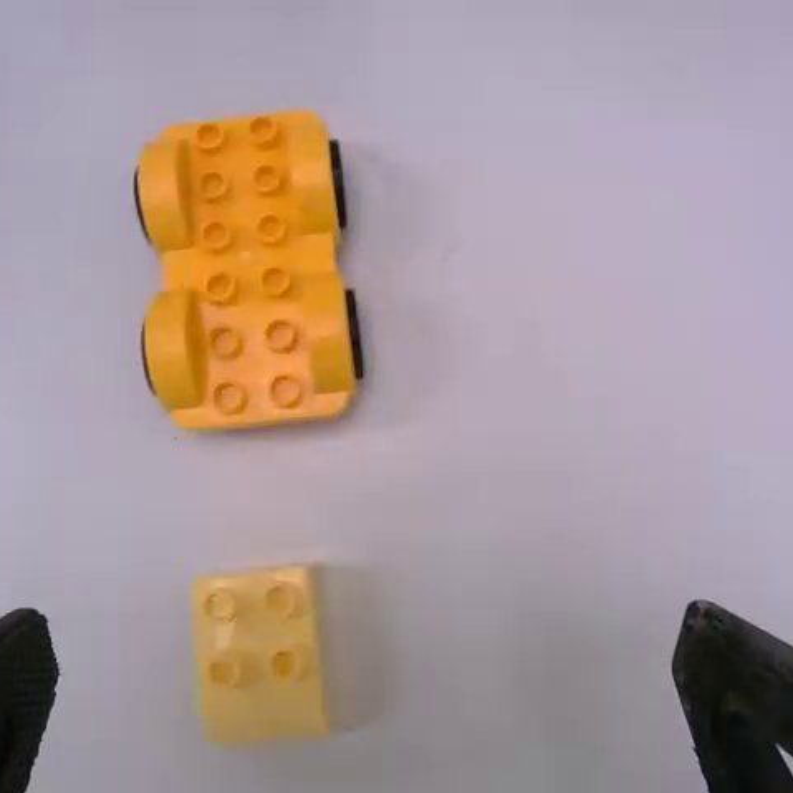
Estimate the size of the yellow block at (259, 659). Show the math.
True size: about 4.4 cm
Edges: (250, 571), (267, 739)
Apparent size = sqrt((267 - 250)^2 + (739 - 571)^2) = 169 px
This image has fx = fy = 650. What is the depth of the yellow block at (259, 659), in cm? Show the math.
Distance from the camera = focal length * true size / apparent size = 650 * 4.4 / 169 = 16.9 cm
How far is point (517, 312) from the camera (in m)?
0.206
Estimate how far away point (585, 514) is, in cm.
19.5
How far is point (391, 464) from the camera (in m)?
0.200
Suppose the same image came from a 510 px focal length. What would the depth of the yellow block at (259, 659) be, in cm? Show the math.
Distance from the camera = focal length * true size / apparent size = 510 * 4.4 / 169 = 13.3 cm
